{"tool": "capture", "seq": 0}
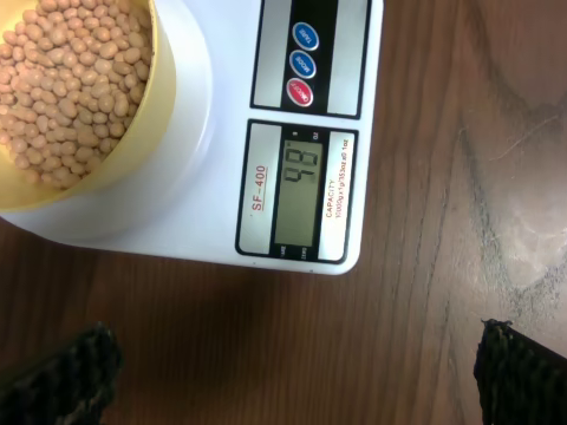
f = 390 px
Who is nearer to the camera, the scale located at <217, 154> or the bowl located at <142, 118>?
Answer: bowl
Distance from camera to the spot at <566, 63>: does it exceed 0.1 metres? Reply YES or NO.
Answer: YES
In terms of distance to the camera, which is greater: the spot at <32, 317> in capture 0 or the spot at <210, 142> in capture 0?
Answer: spot at <32, 317> in capture 0
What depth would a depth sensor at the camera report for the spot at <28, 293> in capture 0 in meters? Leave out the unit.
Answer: 0.233
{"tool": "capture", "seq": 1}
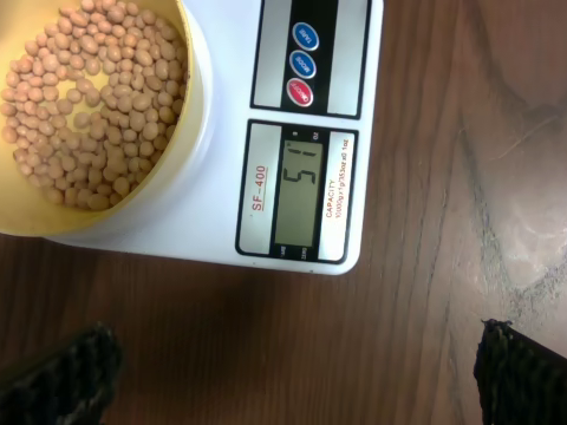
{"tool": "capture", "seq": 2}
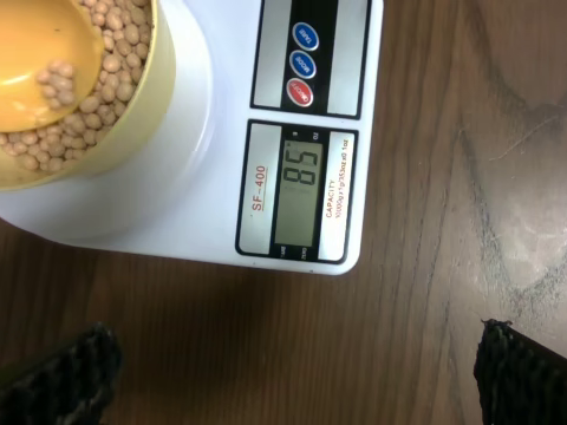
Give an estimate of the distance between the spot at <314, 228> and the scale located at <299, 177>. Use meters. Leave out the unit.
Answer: 0.027
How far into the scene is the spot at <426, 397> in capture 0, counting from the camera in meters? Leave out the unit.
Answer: 0.195
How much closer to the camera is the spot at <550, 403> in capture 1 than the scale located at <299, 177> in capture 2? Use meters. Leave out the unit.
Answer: 0.125
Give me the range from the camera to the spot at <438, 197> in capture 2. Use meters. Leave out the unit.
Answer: 0.200
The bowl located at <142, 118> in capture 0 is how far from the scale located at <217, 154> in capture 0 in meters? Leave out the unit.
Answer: 0.053
